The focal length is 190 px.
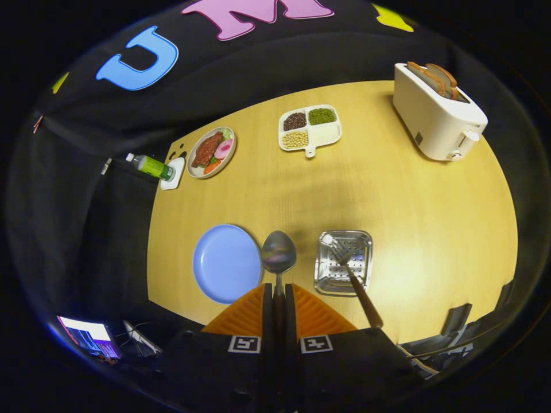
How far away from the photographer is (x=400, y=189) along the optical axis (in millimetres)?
299

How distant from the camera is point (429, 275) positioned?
22.2cm

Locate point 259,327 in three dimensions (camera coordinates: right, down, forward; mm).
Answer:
(-9, 70, 77)

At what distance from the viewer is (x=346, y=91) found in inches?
17.50

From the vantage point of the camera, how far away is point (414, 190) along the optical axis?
284 millimetres

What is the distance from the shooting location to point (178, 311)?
17.81 inches

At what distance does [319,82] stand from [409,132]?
414mm

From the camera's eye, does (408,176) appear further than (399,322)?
Yes

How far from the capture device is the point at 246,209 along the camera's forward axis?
17.70 inches

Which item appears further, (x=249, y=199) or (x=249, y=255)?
(x=249, y=199)

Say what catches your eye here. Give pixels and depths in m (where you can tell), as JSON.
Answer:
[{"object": "screen", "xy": [89, 335]}, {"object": "white toaster", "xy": [437, 115]}, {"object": "wooden table", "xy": [425, 229], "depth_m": 0.253}, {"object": "square wire cutlery holder", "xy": [333, 269]}, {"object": "green bottle", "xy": [150, 166], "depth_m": 0.565}, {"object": "metal spoon", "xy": [278, 252]}]

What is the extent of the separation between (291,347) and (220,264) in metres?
0.40

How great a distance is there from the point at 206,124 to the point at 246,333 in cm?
89.3

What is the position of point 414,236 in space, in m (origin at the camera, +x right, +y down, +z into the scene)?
(0.244, 0.057, 0.261)

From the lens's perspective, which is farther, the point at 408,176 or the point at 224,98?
the point at 224,98

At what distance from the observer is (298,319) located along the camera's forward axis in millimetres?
84

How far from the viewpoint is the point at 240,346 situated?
2.16 inches

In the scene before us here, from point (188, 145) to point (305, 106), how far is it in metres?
0.52
